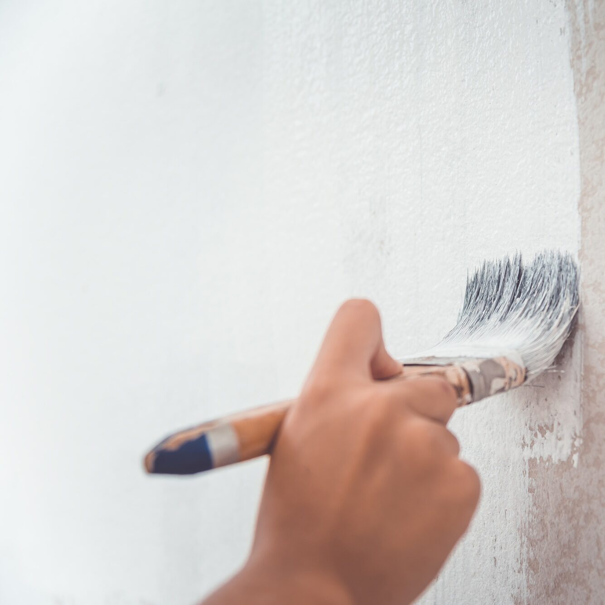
depth of the paintbrush = 40.9 cm
the wooden brush handle z distance from camera = 32.3 cm
